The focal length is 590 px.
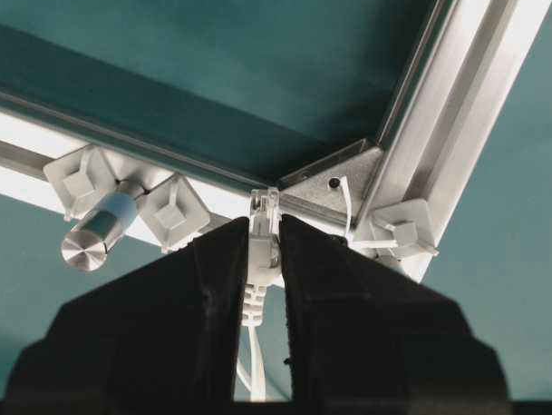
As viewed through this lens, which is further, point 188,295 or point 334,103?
point 334,103

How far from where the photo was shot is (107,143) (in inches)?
7.90

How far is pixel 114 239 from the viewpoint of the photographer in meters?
0.160

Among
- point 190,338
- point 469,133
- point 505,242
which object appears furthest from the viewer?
point 505,242

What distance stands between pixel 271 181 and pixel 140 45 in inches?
2.79

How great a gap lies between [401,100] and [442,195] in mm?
36

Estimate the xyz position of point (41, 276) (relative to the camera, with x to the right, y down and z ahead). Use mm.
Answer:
(-97, 29, 243)

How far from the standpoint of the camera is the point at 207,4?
21.5cm

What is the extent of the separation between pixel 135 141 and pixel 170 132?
0.053 feet

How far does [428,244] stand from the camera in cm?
19.8

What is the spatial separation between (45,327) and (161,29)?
0.133 meters

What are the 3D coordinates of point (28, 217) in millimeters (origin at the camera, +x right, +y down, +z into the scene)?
(-100, 4, 236)

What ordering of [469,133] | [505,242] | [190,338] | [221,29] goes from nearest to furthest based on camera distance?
[190,338] → [469,133] → [221,29] → [505,242]

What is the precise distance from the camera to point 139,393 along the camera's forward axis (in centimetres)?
6.8

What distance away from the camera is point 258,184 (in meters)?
0.220

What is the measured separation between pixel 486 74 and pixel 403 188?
1.77 inches

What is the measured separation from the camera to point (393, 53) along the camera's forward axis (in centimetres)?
22.0

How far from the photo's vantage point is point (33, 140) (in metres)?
0.198

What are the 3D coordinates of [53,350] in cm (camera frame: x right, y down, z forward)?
(-2.7, 1.8, 7.2)

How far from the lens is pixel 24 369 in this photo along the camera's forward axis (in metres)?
0.069

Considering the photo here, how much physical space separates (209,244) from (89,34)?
135 mm

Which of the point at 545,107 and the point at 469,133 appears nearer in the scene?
the point at 469,133
